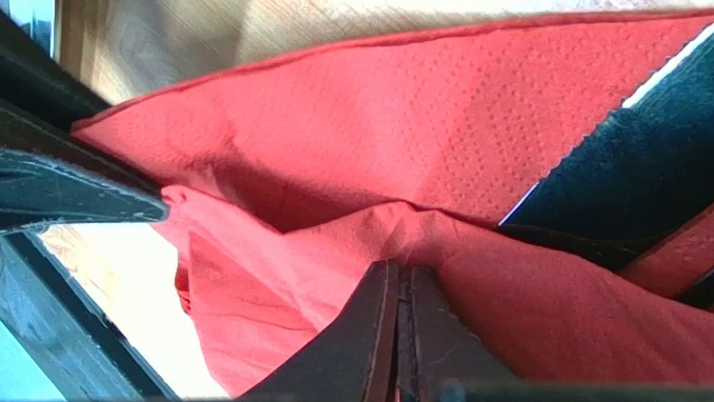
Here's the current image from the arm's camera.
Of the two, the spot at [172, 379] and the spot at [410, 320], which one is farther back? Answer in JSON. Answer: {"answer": "spot at [172, 379]"}
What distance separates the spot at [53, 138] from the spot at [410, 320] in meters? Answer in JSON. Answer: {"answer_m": 0.095}
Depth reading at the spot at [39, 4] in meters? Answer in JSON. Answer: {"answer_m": 0.209}
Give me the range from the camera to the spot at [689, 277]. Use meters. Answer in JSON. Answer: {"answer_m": 0.101}
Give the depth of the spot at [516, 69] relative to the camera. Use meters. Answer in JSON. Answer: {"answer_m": 0.107}
